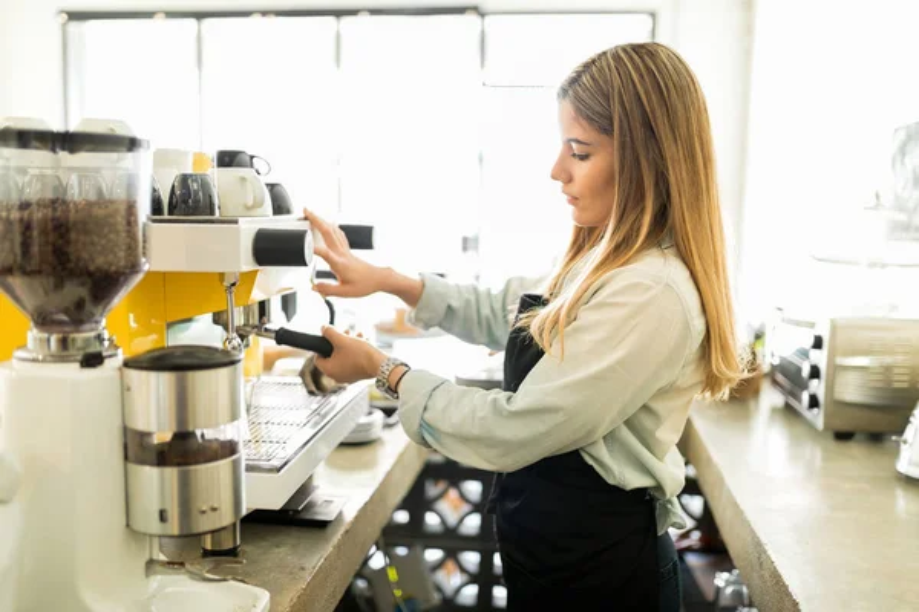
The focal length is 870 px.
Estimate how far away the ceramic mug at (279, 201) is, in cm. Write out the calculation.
Endpoints: (276, 182), (284, 215)
Physical span ≈ 5.7 cm
Span in the image = sqrt((284 - 276)^2 + (215 - 182)^2) = 34 px
Distance = focal length * physical span / span in the image = 870 * 5.7 / 34 = 145.9 cm
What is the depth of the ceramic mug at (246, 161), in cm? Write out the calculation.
Endpoints: (214, 156), (271, 166)
Physical span ≈ 10.0 cm
Span in the image = sqrt((271 - 214)^2 + (166 - 156)^2) = 58 px
Distance = focal length * physical span / span in the image = 870 * 10.0 / 58 = 150.0 cm
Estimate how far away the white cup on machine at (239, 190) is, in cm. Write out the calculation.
Endpoints: (216, 192), (268, 192)
Physical span ≈ 7.9 cm
Span in the image = 268 - 216 = 52 px
Distance = focal length * physical span / span in the image = 870 * 7.9 / 52 = 132.2 cm
